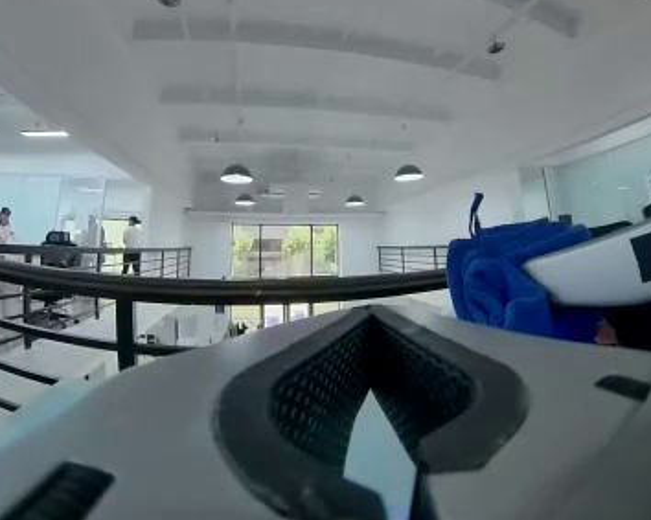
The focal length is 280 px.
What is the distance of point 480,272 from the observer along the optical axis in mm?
154

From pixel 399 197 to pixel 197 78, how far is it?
206.09 inches

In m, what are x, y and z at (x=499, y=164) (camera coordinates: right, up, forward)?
(2.999, 1.438, 4.104)

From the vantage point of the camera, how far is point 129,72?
264.1 cm

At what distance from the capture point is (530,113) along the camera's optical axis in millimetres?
3265

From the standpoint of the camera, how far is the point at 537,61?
281.4cm

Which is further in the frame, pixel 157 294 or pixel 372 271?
pixel 372 271

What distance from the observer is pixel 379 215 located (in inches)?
281.28

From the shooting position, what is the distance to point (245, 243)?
6.854 meters

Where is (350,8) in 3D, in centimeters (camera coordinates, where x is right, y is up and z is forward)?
(35.5, 283.7, 228.2)

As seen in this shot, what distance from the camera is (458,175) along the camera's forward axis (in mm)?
4998

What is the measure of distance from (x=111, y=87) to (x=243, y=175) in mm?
2270

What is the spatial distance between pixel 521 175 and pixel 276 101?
15.262 ft

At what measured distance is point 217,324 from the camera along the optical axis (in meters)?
6.899

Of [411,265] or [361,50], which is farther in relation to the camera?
[411,265]

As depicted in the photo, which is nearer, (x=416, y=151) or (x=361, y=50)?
(x=361, y=50)

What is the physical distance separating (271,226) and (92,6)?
227.78 inches

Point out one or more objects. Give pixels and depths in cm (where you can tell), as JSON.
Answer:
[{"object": "plate", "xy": [381, 465]}, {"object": "cloth", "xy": [523, 278], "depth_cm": 13.8}]
